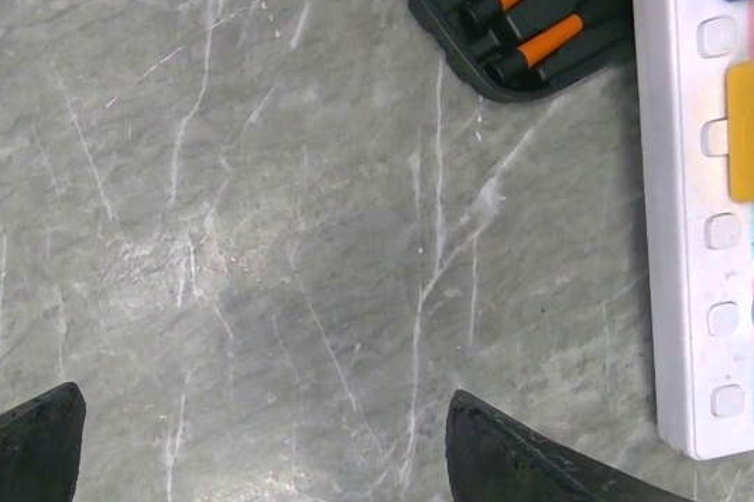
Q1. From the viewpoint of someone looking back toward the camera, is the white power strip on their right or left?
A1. left

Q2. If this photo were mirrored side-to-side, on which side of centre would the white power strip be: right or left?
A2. left

